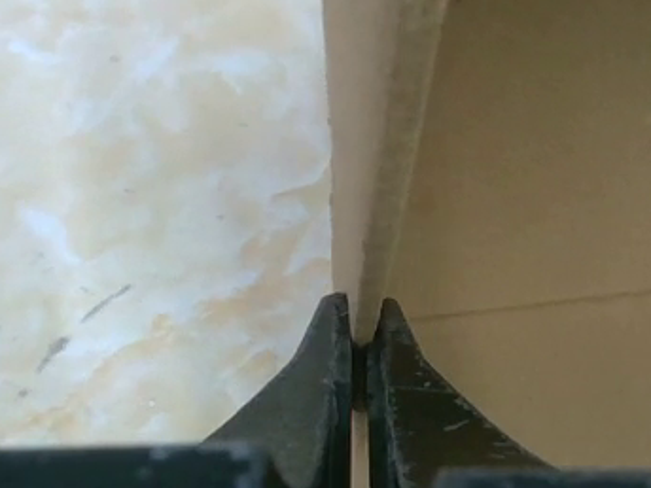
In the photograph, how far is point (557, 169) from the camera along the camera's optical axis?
0.189 m

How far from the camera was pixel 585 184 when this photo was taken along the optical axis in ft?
0.637

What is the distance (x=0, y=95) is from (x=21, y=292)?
7.3 centimetres

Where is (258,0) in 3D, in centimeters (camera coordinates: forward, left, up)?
(27.7, 2.5, 9.2)

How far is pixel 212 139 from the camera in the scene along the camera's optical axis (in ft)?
0.864

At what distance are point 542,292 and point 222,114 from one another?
127mm

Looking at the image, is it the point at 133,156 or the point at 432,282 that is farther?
the point at 133,156

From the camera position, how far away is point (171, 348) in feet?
0.803

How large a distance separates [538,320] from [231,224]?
0.353 ft

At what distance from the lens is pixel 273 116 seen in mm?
265

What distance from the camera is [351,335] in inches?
4.89

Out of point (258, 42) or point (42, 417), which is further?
point (258, 42)

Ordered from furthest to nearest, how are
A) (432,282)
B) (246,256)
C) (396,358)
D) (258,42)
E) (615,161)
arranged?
1. (258,42)
2. (246,256)
3. (432,282)
4. (615,161)
5. (396,358)

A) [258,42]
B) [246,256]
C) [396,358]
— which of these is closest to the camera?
[396,358]

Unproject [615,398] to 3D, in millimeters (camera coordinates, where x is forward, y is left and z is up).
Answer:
(229, -92, -49)

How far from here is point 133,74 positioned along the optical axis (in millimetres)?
270

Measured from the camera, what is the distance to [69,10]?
27.6cm

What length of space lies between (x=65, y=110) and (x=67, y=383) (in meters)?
0.095

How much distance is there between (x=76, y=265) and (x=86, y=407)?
4.7 centimetres

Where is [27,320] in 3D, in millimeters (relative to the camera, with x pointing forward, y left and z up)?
(248, 97, -25)

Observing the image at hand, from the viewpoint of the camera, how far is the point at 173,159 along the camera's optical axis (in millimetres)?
261

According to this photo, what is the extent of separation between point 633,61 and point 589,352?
107mm

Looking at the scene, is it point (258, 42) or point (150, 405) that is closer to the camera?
point (150, 405)
